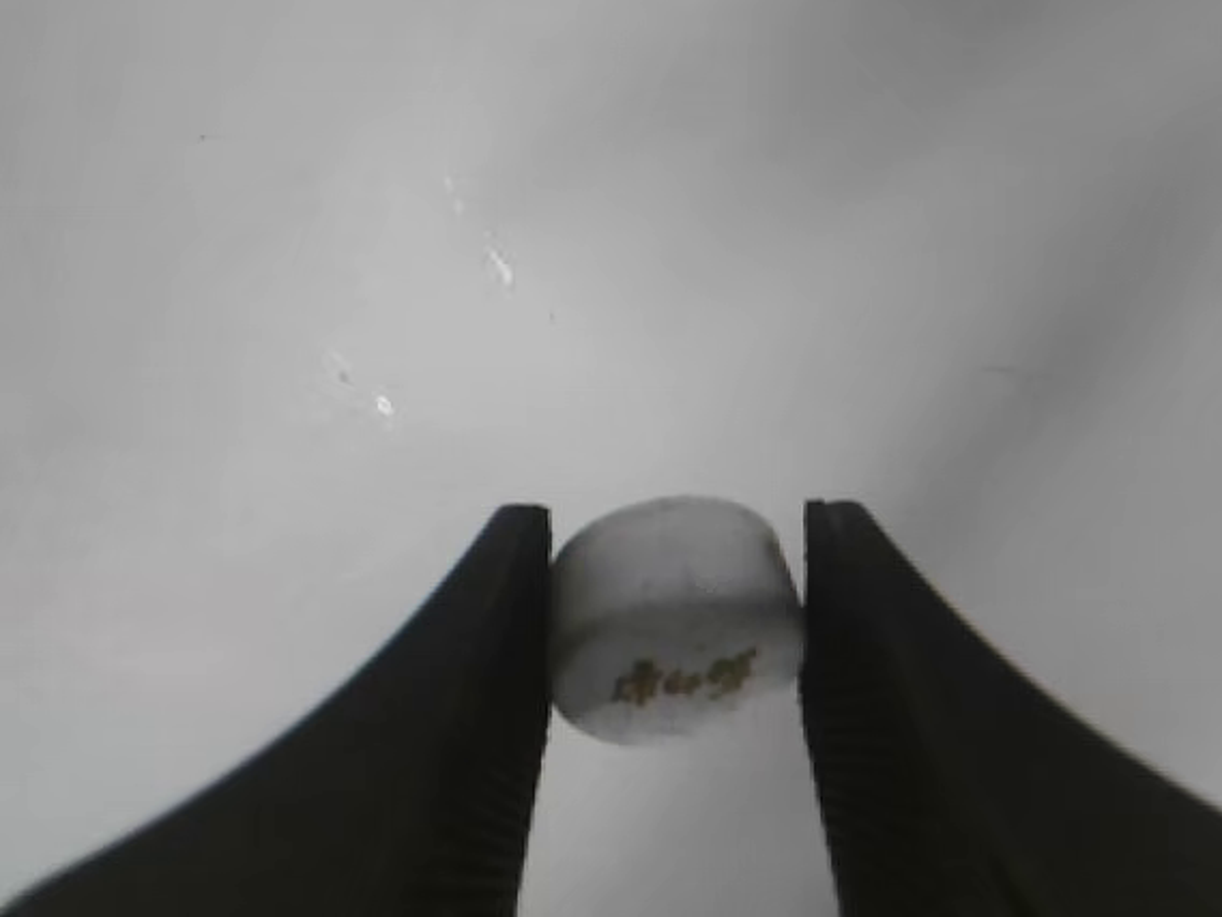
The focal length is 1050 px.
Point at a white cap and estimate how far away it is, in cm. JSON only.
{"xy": [675, 595], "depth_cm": 10.3}
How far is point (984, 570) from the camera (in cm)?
24.2
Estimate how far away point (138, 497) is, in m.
0.24
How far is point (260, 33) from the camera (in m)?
0.21
